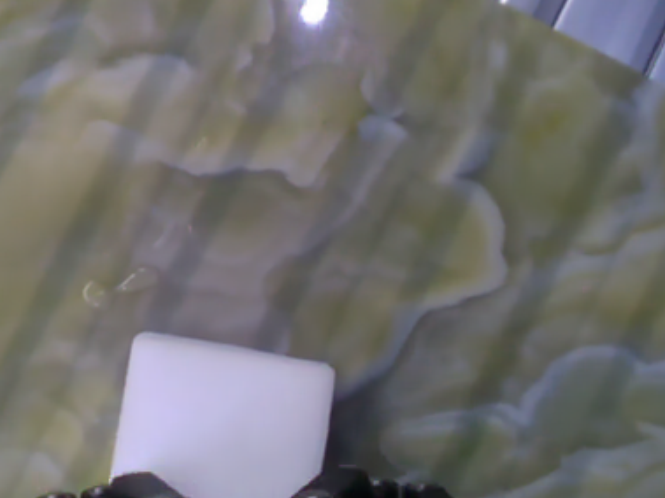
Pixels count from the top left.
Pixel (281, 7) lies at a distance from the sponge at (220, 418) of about 152mm.
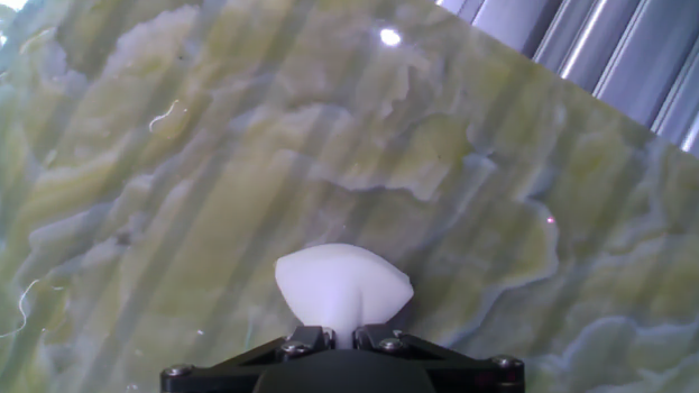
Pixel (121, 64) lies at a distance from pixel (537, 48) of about 222mm.
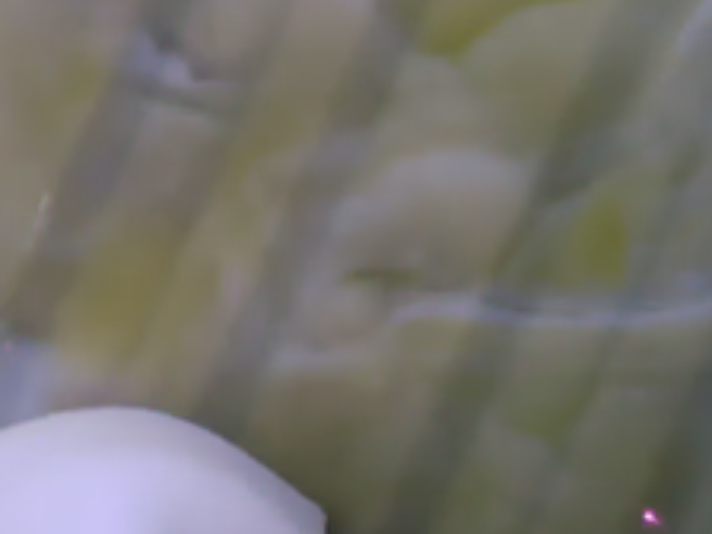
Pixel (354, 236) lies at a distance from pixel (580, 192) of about 42mm.
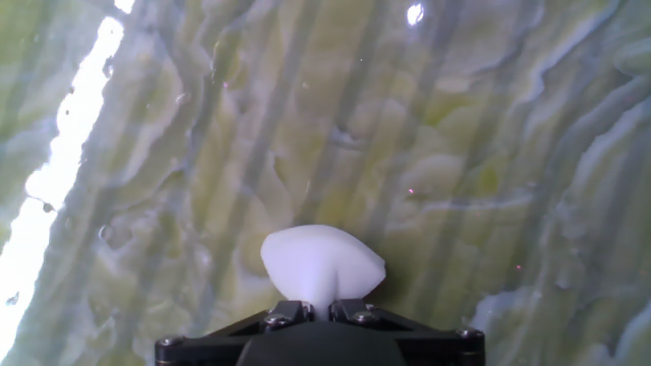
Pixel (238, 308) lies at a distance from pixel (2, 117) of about 169mm.
